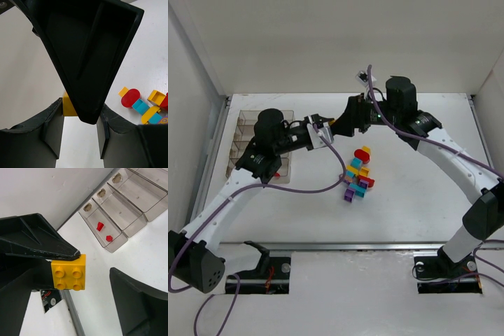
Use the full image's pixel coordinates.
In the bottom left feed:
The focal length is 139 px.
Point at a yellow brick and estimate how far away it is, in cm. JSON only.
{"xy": [68, 272], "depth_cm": 12.8}
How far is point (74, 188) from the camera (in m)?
0.689
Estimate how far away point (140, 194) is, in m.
0.491
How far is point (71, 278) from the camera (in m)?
0.132
